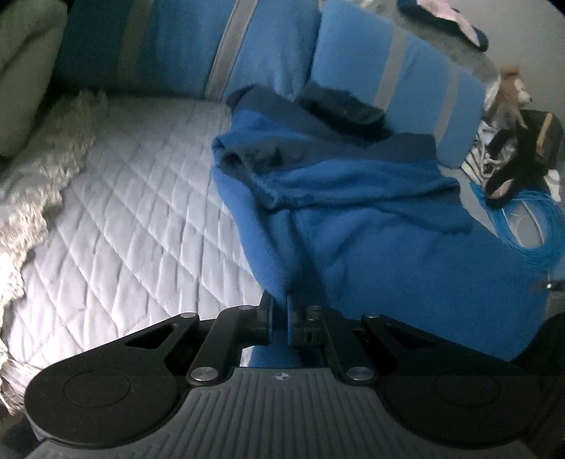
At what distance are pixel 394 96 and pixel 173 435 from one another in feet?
2.302

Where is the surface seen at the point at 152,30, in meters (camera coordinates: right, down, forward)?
(-0.247, -0.395, 0.338)

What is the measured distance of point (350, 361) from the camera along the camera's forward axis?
0.212 feet

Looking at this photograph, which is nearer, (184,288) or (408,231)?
(184,288)

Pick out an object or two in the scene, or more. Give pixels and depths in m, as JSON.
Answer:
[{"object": "grey quilted cover", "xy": [134, 198], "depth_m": 0.289}, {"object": "blue garment", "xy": [353, 219], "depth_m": 0.345}, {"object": "striped blue pillows", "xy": [247, 46], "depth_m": 0.422}]

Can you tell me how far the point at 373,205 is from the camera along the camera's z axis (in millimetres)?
373

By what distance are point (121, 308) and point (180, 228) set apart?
114 millimetres

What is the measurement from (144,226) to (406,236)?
1.156ft

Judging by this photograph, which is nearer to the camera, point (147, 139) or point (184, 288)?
point (184, 288)

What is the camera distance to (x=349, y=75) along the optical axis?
19.99 inches

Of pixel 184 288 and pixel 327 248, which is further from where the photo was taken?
pixel 327 248

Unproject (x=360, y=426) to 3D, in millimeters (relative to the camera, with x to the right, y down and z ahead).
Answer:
(16, 39, 42)

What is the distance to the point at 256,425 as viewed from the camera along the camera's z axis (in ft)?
0.142

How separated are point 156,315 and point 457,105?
84.8 cm

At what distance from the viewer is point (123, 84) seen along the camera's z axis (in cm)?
39.7

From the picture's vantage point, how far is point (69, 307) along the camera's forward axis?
0.600 ft

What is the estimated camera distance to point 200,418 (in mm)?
44

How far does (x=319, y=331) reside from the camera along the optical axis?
0.095m
